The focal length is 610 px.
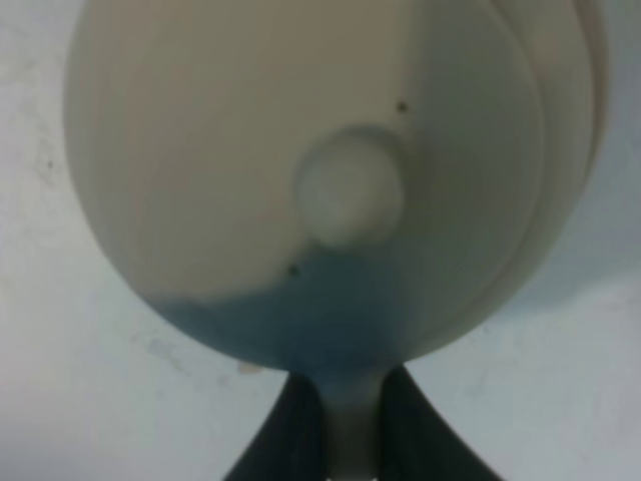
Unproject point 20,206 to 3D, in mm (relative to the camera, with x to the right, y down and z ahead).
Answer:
(-73, -8, 149)

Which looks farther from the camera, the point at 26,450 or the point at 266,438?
the point at 26,450

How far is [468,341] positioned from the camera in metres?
0.170

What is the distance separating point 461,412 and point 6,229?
132mm

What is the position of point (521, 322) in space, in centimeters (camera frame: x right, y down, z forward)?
(5.5, 2.2, 17.0)

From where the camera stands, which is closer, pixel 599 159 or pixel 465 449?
pixel 465 449

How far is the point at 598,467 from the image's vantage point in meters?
0.188

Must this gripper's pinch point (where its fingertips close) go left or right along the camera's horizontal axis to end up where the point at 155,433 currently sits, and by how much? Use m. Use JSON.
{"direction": "left", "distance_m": 0.049}

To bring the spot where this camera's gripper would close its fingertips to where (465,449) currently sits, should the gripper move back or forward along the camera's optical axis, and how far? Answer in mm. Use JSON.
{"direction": "back", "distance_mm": 34}

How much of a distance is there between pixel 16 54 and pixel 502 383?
0.151m

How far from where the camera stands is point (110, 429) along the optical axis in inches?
6.69

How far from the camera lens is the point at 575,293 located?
16.8 cm

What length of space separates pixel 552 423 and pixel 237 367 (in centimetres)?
9.4

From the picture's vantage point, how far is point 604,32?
14.2 cm

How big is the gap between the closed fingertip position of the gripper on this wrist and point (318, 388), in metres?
0.013

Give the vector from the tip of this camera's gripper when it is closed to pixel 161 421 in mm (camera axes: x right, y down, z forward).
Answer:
(-47, 20, 50)

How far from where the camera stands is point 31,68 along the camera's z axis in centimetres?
13.9

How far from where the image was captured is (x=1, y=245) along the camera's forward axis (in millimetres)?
152

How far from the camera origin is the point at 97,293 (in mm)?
157

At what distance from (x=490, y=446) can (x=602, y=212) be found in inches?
2.97

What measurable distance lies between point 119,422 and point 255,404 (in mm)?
37

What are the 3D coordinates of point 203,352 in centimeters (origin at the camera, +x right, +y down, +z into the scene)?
(-3.2, 3.0, 16.5)

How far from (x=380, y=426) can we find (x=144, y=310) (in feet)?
0.257

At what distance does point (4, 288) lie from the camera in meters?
0.156

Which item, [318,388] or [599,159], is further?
[599,159]
